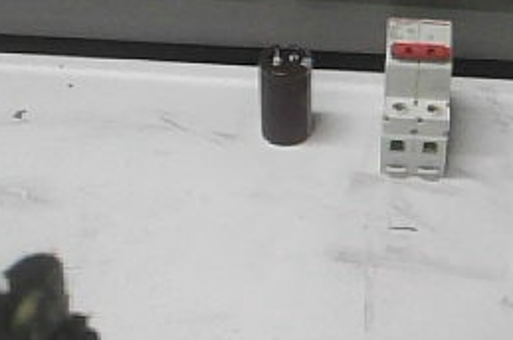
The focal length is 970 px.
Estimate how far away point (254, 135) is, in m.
0.561
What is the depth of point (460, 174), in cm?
53.7
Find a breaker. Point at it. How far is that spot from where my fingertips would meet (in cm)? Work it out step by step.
Where the fingertips would meet: pixel (389, 317), depth: about 11.7 cm
Breaker: pixel (412, 137), depth: about 51.6 cm
Forward = object depth - fingertip depth = 51.6 - 11.7 = 39.9 cm
Right of the fingertips: about 2.3 cm
Down from the fingertips: about 1.4 cm
Straight-line distance = sqrt(forward^2 + right^2 + down^2) = sqrt(39.9^2 + 2.3^2 + 1.4^2) = 40.0 cm
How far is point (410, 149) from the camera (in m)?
0.521
